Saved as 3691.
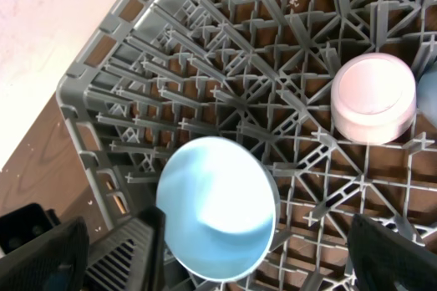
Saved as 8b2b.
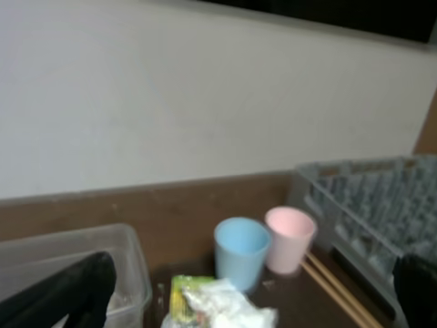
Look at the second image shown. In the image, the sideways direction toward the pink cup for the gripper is right.
